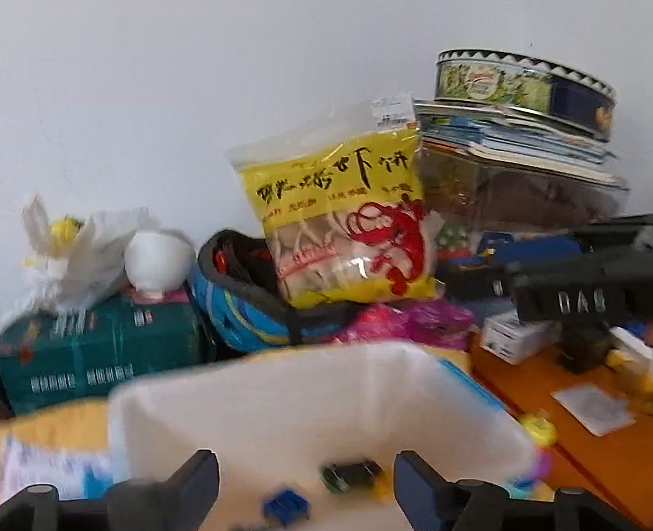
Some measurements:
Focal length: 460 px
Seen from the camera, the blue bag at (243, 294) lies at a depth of 515 millimeters.
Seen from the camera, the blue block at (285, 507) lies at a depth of 341 millimeters.
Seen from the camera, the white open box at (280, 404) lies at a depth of 353 millimeters.
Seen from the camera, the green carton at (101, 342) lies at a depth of 458 millimeters.
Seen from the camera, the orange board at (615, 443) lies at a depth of 332 millimeters.
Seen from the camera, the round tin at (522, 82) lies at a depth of 454 millimeters.
